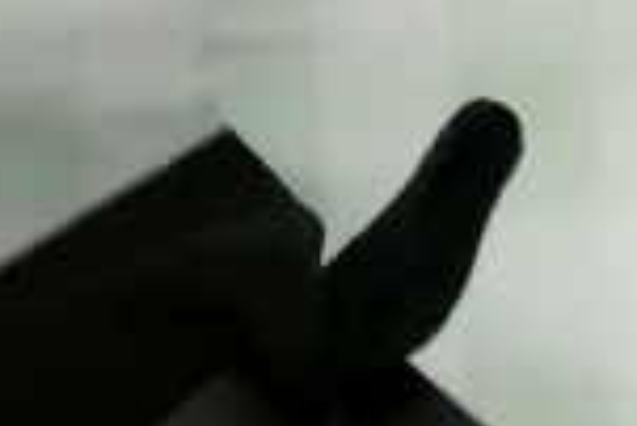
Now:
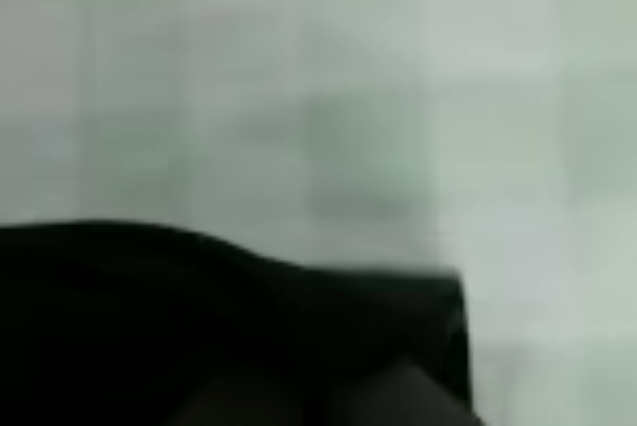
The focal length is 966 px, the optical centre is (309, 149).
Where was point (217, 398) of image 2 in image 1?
on the gripper
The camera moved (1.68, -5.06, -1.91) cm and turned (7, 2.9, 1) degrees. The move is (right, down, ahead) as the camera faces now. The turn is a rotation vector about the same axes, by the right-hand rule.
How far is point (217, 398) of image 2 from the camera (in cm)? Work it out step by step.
In image 1: it moves with the camera, so can't triangulate
Depth by eye ≈ 14.7 cm
